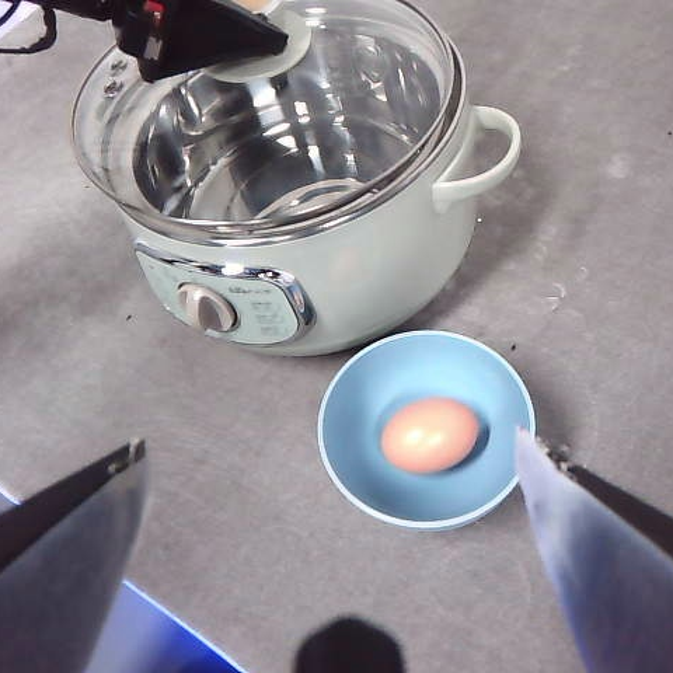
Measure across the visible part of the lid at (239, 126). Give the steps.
True size: about 23.4 cm
Opposite edges: (84, 170), (453, 66)
Size in pixels = sqrt((453 - 84)^2 + (170 - 66)^2) = 383 px
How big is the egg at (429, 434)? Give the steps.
True size: about 5.9 cm
Opposite edges: (382, 447), (479, 422)
Size in pixels = sqrt((479 - 382)^2 + (447 - 422)^2) = 100 px
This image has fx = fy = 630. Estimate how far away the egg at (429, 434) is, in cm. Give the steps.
Depth = focal length * true size / size in pixels = 630 * 5.9 / 100 = 37.2 cm
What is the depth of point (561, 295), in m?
0.448
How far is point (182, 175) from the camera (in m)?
0.457
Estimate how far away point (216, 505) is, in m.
0.406
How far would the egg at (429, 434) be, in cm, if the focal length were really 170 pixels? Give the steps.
Depth = focal length * true size / size in pixels = 170 * 5.9 / 100 = 10.0 cm
